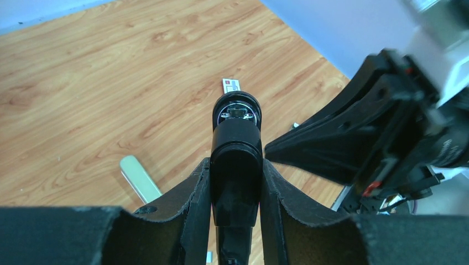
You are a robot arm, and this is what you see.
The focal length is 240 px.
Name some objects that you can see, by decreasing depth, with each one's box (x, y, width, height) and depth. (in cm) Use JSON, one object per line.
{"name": "small white card", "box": [222, 78, 19, 16], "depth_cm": 55.3}
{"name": "pale green rectangular block", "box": [119, 156, 43, 48], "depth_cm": 37.7}

